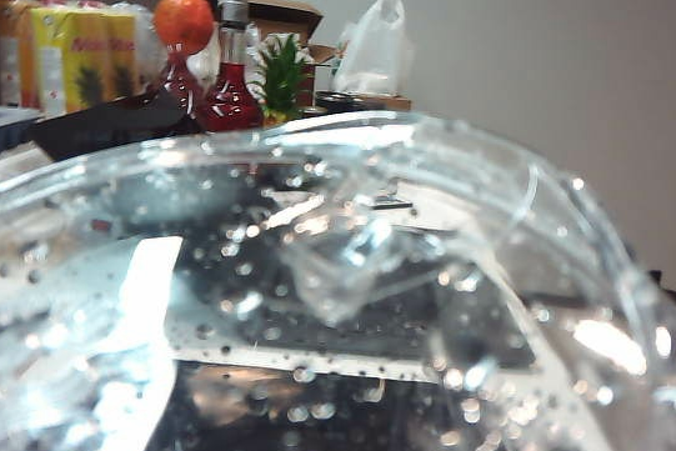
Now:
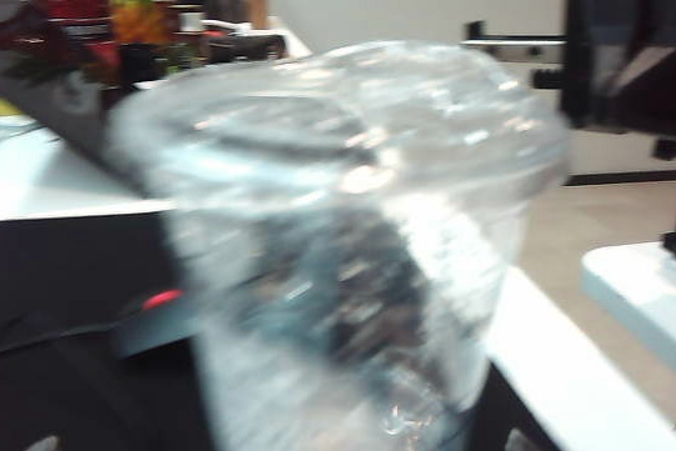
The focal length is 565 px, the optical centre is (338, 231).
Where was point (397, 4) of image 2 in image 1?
[543, 119]
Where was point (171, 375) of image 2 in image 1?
out of view
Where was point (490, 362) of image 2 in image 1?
out of view
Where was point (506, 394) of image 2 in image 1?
out of view
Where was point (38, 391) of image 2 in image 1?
out of view
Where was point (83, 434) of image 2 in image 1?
out of view
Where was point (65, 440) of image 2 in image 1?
out of view
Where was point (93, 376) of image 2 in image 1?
out of view
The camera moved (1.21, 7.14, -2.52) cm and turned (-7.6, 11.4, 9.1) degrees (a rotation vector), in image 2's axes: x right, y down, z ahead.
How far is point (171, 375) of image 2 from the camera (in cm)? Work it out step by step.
In image 1: out of view, so can't triangulate
Estimated depth: about 25.4 cm
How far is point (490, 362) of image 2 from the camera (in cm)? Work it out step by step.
In image 1: out of view, so can't triangulate
Estimated depth: about 28.3 cm
